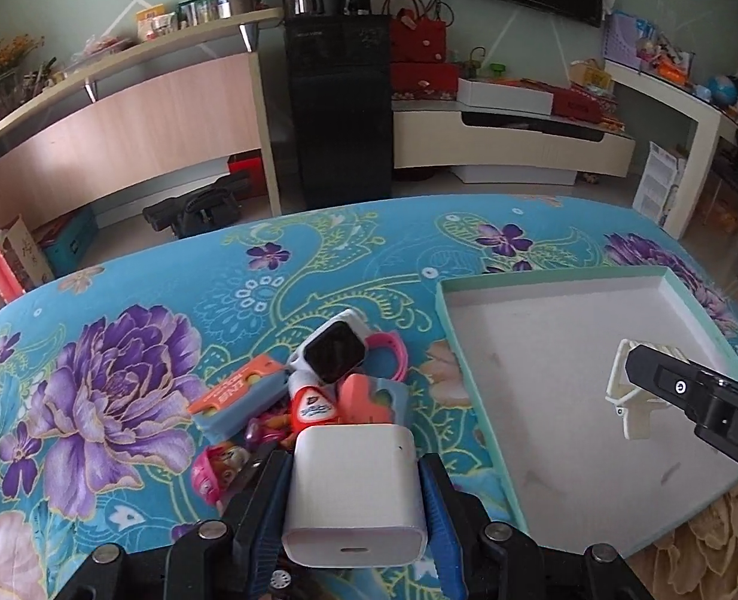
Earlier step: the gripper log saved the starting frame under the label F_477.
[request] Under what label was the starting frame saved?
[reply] The starting frame was saved under the label F_477.
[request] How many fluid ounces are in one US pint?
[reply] There are 16 US fluid ounces in one US pint.
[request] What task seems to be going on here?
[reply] Picking up and sorting small objects
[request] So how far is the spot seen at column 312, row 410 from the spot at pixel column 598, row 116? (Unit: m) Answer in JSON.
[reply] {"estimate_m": 1.947}
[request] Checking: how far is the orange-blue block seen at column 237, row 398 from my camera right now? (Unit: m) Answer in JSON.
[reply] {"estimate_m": 0.216}
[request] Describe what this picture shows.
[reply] A gripper holds a white block over a pile of small colourful items on a blue floral cloth, with a shallow tray to the right and household furniture behind.
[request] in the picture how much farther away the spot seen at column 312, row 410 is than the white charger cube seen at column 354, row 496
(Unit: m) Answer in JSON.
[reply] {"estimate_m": 0.097}
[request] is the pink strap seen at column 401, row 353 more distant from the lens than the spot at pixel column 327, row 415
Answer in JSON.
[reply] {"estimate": true}
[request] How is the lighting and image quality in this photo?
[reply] The indoor lighting is fairly dim and soft, but the main objects can be made out clearly.
